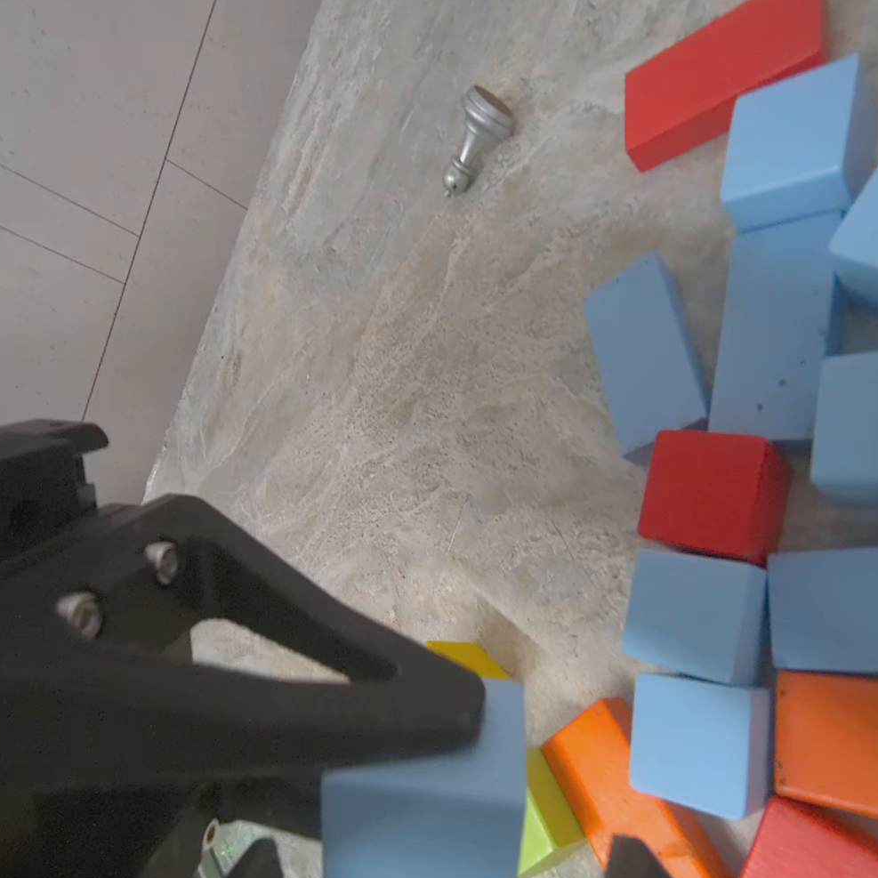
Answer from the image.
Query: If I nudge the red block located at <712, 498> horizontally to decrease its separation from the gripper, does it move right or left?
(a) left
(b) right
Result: (a)
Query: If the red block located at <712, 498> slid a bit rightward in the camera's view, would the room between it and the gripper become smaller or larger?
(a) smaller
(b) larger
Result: (b)
